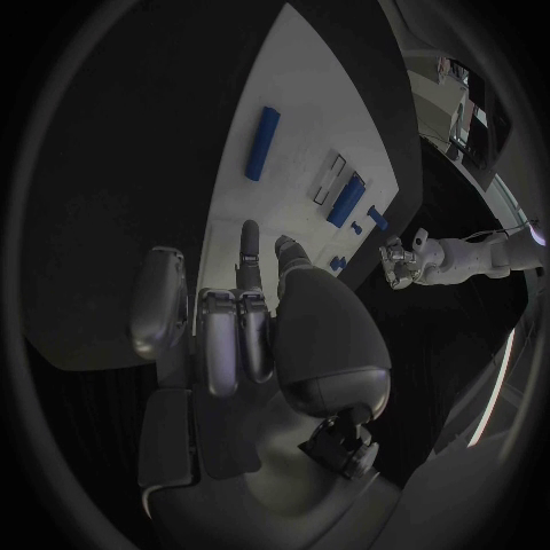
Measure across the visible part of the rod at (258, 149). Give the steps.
Real size ≈ 5.1 cm
Edges: (249, 178), (273, 108)
Apparent size = √((273 - 249)² + (178 - 108)²) = 74 px
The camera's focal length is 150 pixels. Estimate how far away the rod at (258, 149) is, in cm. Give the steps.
Distance = focal length · real size / apparent size = 150 · 5.1 / 74 = 10.3 cm
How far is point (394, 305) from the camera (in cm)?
66.5
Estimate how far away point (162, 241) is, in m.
0.134
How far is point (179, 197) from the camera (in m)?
0.118
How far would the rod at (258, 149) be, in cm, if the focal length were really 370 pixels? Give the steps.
Distance = focal length · real size / apparent size = 370 · 5.1 / 74 = 25.5 cm
